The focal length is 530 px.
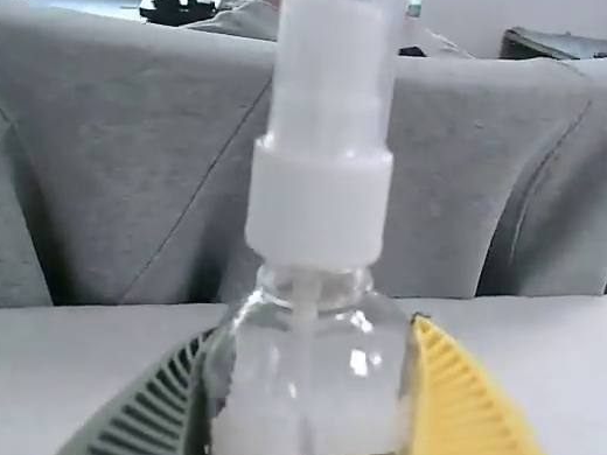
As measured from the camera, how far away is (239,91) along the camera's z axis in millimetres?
314

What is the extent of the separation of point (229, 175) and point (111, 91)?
0.086 meters

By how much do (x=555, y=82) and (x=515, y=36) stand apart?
88.51 inches

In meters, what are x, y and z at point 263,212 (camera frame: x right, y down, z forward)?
(-0.007, -0.002, 0.089)

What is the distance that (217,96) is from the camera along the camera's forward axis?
0.316 meters

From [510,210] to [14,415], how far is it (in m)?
0.358

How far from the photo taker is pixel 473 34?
7.705 ft

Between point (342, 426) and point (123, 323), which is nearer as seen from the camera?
point (342, 426)

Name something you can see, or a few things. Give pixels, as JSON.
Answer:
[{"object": "clear bottle", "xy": [307, 394]}]

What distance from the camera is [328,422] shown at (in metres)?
0.091

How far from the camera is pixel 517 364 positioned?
0.359m

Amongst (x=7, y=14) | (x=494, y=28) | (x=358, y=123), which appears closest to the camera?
(x=358, y=123)

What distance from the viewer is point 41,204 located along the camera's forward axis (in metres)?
0.341

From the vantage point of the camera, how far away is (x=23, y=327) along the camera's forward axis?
33.5cm

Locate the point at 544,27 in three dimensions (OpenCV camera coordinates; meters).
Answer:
(1.051, -0.873, 2.338)

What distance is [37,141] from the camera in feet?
1.054

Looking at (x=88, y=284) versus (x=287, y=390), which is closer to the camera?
(x=287, y=390)

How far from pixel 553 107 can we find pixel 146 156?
0.886 ft
